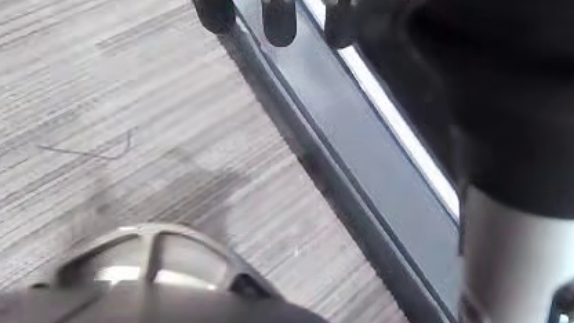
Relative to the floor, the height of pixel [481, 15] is 529 millimeters.
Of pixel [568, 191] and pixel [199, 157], pixel [568, 191] is higher.
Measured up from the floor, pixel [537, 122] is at 523 millimeters.
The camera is 576 millimeters above the floor.
